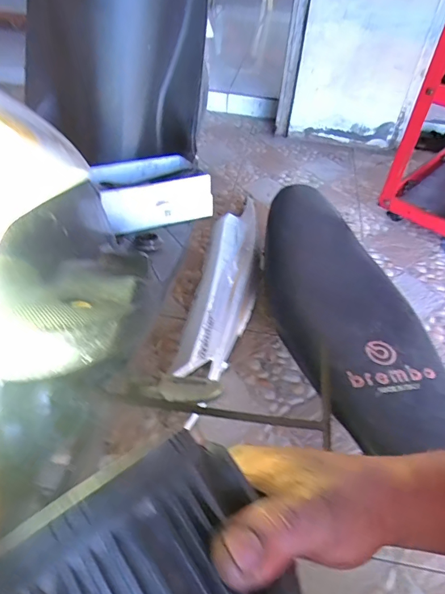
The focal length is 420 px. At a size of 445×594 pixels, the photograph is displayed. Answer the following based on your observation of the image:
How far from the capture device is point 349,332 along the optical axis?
0.715 metres

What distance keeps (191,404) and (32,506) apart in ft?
0.729

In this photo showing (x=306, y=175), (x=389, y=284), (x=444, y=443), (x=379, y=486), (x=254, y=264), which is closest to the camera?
(x=379, y=486)

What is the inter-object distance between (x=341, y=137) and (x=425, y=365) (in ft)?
4.010

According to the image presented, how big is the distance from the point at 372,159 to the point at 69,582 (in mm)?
1731

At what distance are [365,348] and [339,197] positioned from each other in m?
0.804

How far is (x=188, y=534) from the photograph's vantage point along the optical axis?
0.152 meters

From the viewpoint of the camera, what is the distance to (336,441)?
756 millimetres

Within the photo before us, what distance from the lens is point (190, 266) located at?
41.25 inches

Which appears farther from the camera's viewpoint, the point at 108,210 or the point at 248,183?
the point at 248,183

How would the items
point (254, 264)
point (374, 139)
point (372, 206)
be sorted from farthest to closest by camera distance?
point (374, 139)
point (372, 206)
point (254, 264)

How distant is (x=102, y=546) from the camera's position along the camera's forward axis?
0.455ft

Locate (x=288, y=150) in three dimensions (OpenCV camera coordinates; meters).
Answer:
(0.255, -0.566, 1.601)

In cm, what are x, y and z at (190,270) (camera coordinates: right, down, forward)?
(-8.1, -6.8, 104.2)

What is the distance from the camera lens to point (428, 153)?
1.630 metres

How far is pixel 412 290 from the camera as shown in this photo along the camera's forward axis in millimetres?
1045

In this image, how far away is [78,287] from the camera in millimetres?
360

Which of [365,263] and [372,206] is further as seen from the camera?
[372,206]

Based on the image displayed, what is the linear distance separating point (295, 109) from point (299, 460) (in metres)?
1.662

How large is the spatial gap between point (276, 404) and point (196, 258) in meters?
0.444

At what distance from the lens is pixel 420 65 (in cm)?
141.8

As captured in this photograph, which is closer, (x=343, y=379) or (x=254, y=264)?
(x=343, y=379)

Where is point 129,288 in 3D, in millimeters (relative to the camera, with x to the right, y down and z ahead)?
(-83, -7, 368)
